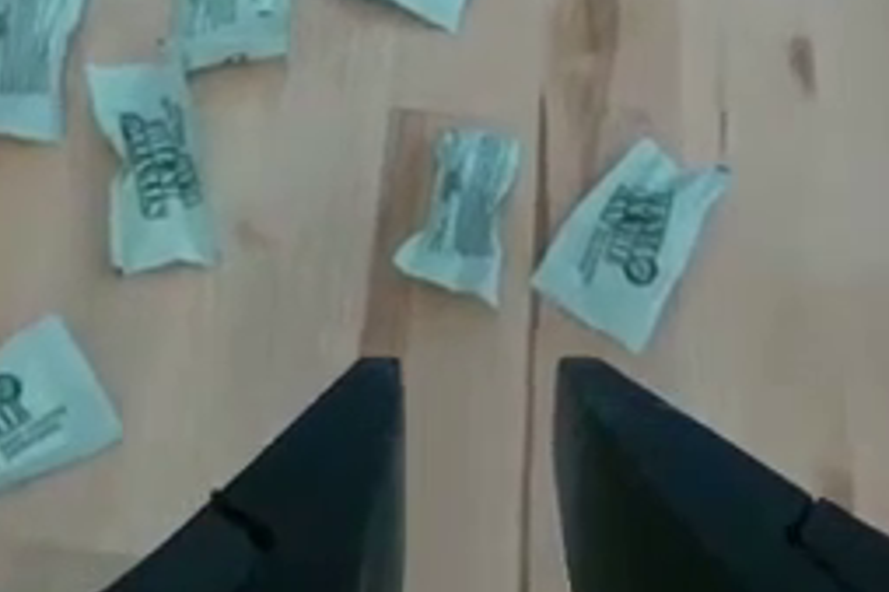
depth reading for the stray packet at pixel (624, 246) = 30.8 centimeters
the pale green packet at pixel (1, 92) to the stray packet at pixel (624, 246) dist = 17.3 centimeters
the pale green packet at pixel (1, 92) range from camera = 30.6 centimeters
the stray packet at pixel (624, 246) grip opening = 3.2 centimeters
